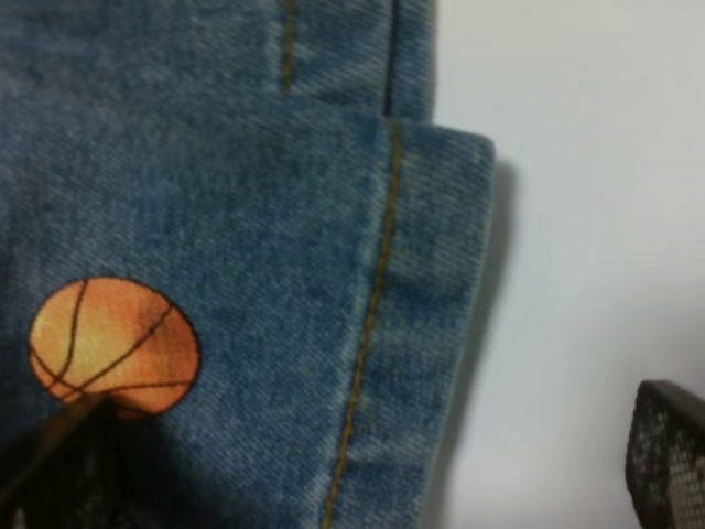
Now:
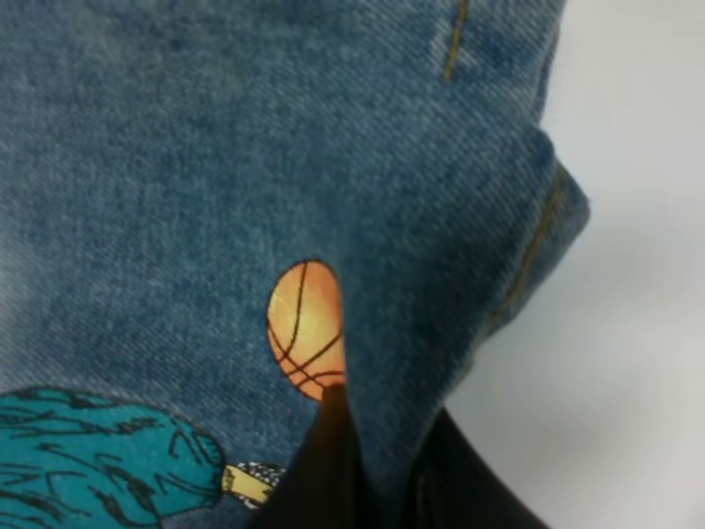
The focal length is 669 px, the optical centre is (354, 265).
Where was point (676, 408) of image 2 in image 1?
out of view
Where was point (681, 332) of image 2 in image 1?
out of view
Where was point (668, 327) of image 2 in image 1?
out of view
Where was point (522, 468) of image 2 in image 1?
out of view
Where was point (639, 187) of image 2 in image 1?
out of view
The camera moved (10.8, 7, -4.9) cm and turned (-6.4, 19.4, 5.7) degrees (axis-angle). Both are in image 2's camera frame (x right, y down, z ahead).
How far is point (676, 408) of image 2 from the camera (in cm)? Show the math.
In image 1: out of view, so can't triangulate
Depth ≈ 29.7 cm
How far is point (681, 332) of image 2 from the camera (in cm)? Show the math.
In image 1: out of view, so can't triangulate
Depth ≈ 28.4 cm
